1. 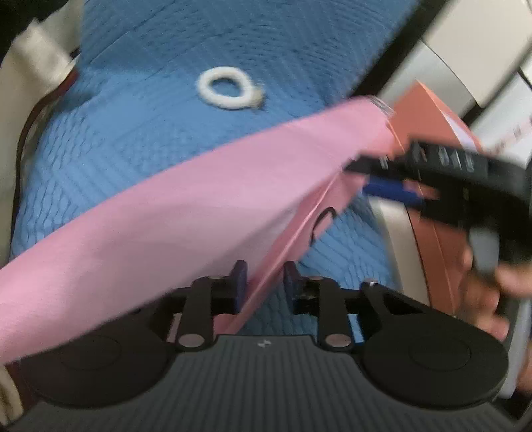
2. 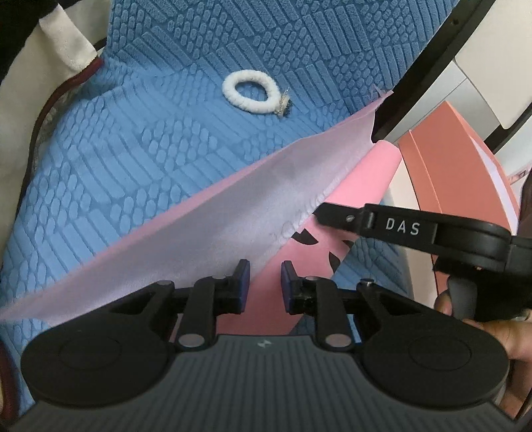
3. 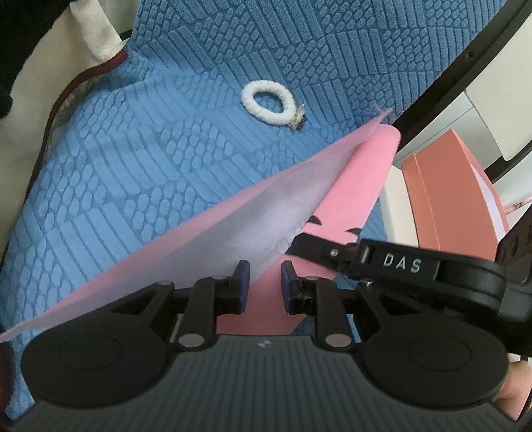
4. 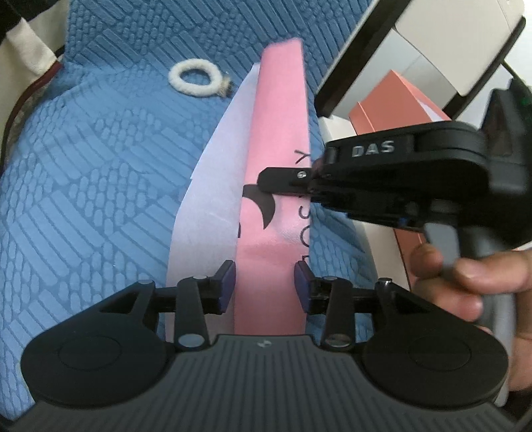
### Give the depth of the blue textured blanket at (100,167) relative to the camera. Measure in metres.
0.190 meters.

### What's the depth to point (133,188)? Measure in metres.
0.197 meters.

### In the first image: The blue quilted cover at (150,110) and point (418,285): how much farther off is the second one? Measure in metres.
0.055 meters.

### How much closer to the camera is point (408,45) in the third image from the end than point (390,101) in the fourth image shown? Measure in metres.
0.116 meters.

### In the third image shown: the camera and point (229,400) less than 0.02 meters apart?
No.

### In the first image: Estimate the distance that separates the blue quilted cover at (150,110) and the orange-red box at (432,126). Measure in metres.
0.386 meters.

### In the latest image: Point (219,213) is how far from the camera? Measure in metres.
0.210 meters.

